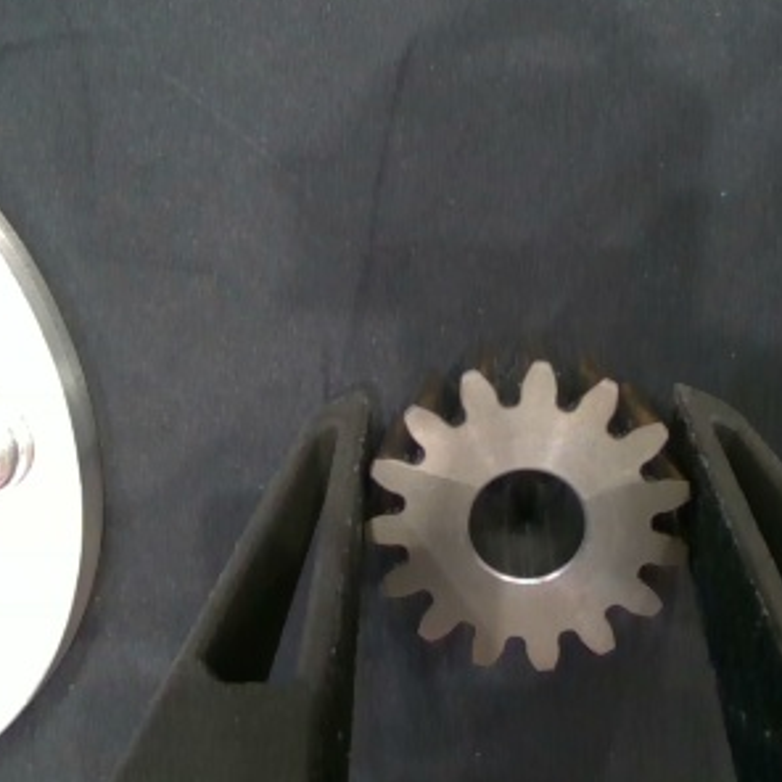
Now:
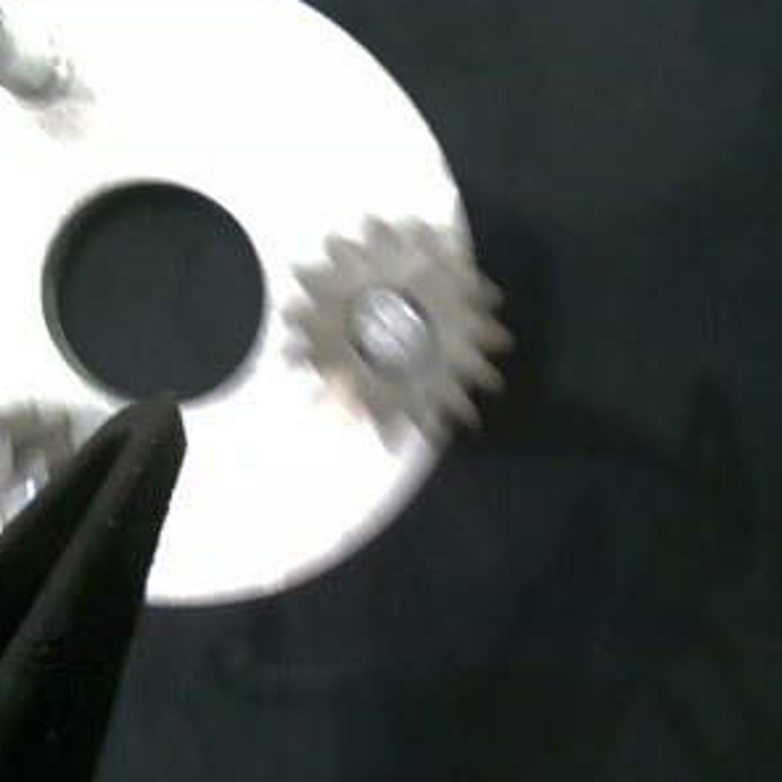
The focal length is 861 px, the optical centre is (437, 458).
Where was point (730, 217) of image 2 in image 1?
[425, 219]
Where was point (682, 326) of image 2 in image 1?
[390, 387]
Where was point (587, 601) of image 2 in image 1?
[347, 764]
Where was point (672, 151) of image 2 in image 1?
[316, 134]
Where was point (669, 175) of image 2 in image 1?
[321, 170]
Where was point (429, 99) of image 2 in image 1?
out of view
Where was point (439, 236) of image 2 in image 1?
out of view
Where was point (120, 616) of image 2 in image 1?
on the gripper
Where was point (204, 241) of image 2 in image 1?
out of view
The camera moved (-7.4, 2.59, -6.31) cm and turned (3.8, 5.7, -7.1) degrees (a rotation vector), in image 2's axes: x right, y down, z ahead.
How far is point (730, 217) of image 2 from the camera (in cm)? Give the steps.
In image 1: (425, 219)
Lens distortion: small
With the camera's turn undone = (425, 219) rotated by (-3.8, -5.7, 7.1) degrees = (366, 273)
Parallax in x = 366 - 730 = -364 px
Pixels from centre = 366 - 437 = -71 px
Depth = (focal length * move right - pixels from centre * move ahead) / parallax = (861 * (-7.4) - (-71) * (-6.31)) / (-364) = (-6371.4 - 448.01) / (-364) = -6819.41 / (-364) = 18.7 cm
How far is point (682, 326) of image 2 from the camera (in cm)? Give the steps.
In image 1: (390, 387)
Lens distortion: small
With the camera's turn undone = (390, 387) rotated by (-3.8, -5.7, 7.1) degrees = (310, 433)
Parallax in x = 310 - 682 = -372 px
Pixels from centre = 310 - 437 = -127 px
Depth = (focal length * move right - pixels from centre * move ahead) / parallax = (861 * (-7.4) - (-127) * (-6.31)) / (-372) = (-6371.4 - 801.37) / (-372) = -7172.77 / (-372) = 19.3 cm
